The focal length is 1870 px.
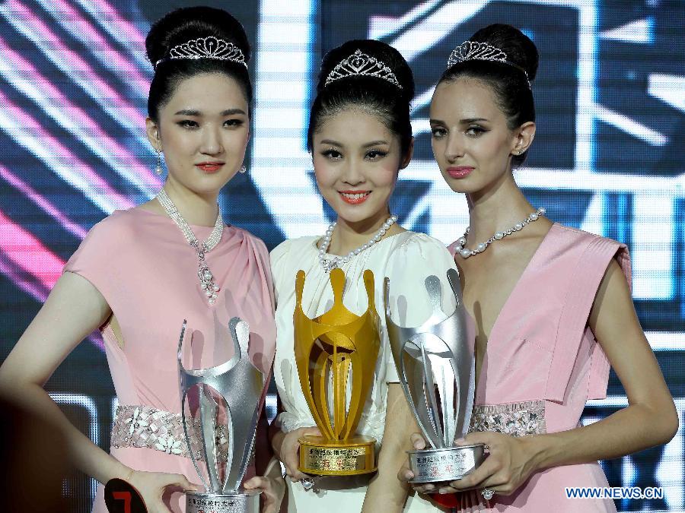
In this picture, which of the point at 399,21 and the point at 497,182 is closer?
the point at 497,182

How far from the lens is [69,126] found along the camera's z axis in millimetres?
6883

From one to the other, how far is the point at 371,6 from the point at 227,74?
2.67 m

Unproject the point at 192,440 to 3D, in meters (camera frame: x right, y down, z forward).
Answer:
(-0.31, 0.39, 3.92)

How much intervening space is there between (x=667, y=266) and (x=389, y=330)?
11.8 feet

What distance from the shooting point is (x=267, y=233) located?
698 centimetres

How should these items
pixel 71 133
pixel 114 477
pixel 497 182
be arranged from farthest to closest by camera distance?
pixel 71 133
pixel 497 182
pixel 114 477

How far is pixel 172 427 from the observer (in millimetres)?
4105

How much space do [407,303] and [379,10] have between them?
3078mm

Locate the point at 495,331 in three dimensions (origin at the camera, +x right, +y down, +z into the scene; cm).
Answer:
(36, 18, 438)

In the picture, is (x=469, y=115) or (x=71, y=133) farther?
(x=71, y=133)

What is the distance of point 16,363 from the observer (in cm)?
405

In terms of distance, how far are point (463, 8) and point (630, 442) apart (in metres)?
3.22

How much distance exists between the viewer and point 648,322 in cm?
725

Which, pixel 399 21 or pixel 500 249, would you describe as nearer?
pixel 500 249

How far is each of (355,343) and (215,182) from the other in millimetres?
720

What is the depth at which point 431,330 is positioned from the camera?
12.4 ft

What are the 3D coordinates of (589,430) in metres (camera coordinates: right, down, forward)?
(0.55, 0.39, 4.19)

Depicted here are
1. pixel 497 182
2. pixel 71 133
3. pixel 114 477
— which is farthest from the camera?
pixel 71 133

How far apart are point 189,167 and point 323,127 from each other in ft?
1.09

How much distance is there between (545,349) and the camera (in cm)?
434

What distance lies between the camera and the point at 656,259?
7.26 m

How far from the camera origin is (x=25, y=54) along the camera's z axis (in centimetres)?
687
